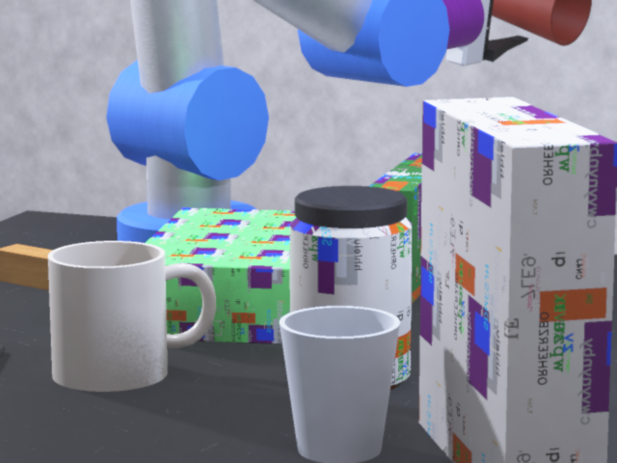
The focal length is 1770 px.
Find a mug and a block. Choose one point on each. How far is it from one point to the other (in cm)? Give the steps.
Mug: at (116, 314), depth: about 120.6 cm
Block: at (25, 266), depth: about 150.0 cm
Gap across the image: about 11.2 cm
Depth gap = 150.0 - 120.6 = 29.4 cm
Straight-line distance = sqrt(gap across the image^2 + depth gap^2) = sqrt(11.2^2 + 29.4^2) = 31.5 cm
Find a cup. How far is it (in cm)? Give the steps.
Pixel: (339, 379)
Edge pixels: (288, 384), (389, 384)
Size in pixels = 389 - 288 = 101 px
True size: about 6.2 cm
Distance = focal length * true size / size in pixels = 1770 * 6.2 / 101 = 108.7 cm
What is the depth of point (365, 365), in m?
1.056
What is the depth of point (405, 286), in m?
1.206
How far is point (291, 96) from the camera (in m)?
4.140
